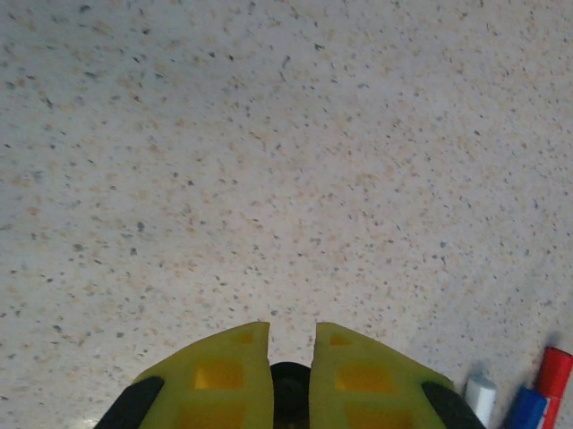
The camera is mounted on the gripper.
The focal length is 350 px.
[request] Camera-to-pixel (4,222) range?
1) 83 millimetres 2) 141 millimetres
[reply] 2)
[request] How far does pixel (473,359) lie from the point of view of this shot?
1) 108 millimetres 2) 498 millimetres 3) 50 millimetres 4) 232 millimetres
[reply] 4)
[request] Determine the additional camera distance of pixel (437,71) over pixel (155,60).
1) 73 millimetres 2) 43 millimetres
[reply] 2)
[request] What depth would a depth sensor at the camera report for pixel (166,301)?
1) 165 millimetres 2) 90 millimetres
[reply] 1)
[request] What's the spatial distance between pixel (437,71) and pixel (473,359)?
1) 75 millimetres 2) 48 millimetres 3) 118 millimetres 4) 186 millimetres
[reply] 4)
[request] Pixel (348,254) is how far from the camera?
1) 131 millimetres 2) 191 millimetres
[reply] 2)
